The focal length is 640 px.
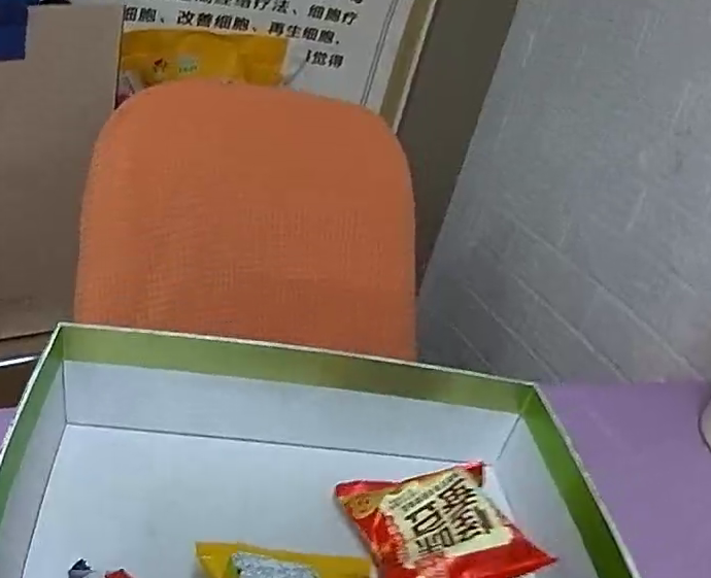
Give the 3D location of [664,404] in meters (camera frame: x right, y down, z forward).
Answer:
(0.295, 0.095, 0.550)

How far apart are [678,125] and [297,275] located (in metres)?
0.491

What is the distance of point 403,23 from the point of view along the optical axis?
942mm

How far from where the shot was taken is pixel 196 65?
0.823m

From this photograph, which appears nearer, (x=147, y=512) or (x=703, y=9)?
(x=147, y=512)

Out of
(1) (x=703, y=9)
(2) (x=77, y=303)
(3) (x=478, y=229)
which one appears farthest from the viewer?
(3) (x=478, y=229)

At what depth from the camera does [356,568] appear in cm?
27.2

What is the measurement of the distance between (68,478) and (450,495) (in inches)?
7.94

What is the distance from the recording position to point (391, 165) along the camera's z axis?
695 mm

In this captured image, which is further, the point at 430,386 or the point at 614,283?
the point at 614,283

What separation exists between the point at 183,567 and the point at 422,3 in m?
0.902

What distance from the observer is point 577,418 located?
0.480 meters

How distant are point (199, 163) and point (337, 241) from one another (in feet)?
0.550

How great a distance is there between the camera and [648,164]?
73.4 cm

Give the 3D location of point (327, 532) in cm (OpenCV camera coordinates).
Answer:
(-1.5, 12.7, 31.5)

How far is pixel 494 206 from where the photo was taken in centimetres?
101.2

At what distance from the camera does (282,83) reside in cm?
92.9

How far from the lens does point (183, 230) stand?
596 mm

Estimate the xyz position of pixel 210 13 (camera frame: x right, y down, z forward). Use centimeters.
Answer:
(-19.4, -40.2, 82.9)

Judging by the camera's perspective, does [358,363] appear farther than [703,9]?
No

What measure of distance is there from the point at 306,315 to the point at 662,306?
421mm

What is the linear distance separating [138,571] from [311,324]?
0.421 m

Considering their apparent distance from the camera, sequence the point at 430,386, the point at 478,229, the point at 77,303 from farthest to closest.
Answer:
the point at 478,229, the point at 77,303, the point at 430,386
